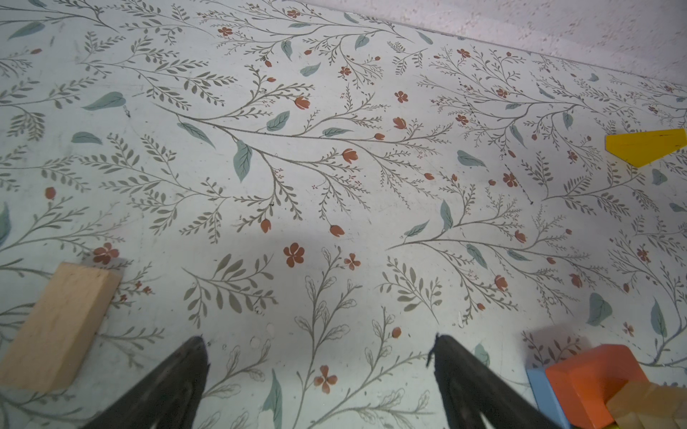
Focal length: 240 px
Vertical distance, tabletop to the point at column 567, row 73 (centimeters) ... 0.0
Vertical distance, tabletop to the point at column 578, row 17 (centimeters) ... 2.8
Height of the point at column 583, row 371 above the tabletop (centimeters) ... 2.9
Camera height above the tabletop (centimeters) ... 18.1
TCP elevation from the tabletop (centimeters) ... 7.5
